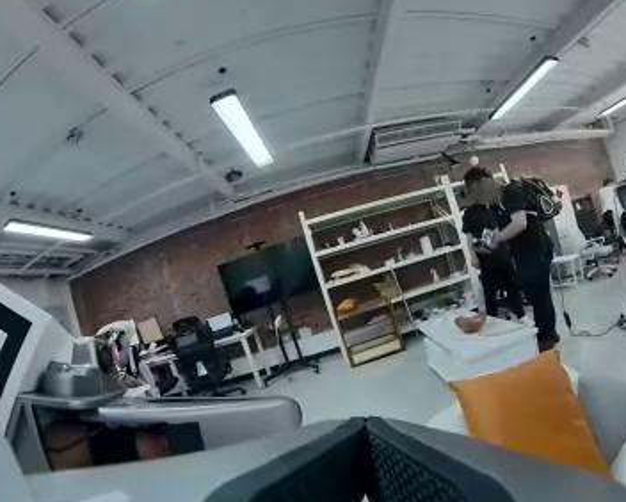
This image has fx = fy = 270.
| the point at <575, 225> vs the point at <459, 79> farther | the point at <575, 225> |
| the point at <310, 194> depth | 4.05 m |
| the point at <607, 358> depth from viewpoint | 1.00 m |
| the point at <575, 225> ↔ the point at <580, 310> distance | 1.98 m |
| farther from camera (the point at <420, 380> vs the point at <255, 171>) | the point at <255, 171> |
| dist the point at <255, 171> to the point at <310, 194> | 0.85 m |
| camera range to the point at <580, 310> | 1.82 m |
